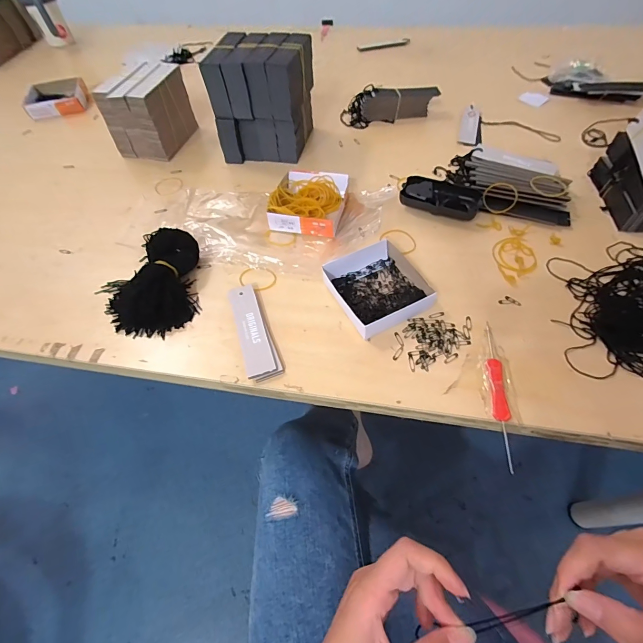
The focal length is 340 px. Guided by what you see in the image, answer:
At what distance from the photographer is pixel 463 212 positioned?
18.92 inches

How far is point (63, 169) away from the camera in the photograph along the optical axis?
61.2cm

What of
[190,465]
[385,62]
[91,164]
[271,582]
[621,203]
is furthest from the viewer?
[190,465]

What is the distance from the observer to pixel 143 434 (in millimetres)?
1043

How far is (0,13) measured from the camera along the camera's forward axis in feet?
2.865

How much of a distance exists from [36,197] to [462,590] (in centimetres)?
75.1

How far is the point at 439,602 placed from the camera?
22.4cm

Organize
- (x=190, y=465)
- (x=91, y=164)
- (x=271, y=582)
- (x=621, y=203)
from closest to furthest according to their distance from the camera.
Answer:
1. (x=271, y=582)
2. (x=621, y=203)
3. (x=91, y=164)
4. (x=190, y=465)

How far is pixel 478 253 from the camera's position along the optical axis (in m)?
0.460

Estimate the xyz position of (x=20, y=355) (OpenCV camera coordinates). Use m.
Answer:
(-0.355, 0.040, 0.405)

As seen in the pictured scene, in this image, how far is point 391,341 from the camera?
389 millimetres

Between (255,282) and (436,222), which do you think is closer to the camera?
(255,282)

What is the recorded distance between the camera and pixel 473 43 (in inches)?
33.85

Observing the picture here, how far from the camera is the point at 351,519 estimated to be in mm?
427

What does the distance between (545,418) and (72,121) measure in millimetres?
970

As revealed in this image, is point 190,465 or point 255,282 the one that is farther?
point 190,465

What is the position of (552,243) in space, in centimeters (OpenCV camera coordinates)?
(30.8, -10.4, 45.8)

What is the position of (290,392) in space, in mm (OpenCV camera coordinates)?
(-33, 75, 363)

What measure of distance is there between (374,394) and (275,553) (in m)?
0.221

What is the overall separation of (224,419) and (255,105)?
33.71 inches

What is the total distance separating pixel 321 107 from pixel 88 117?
0.493 m

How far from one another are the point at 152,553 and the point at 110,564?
0.364ft

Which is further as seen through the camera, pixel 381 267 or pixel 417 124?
pixel 417 124
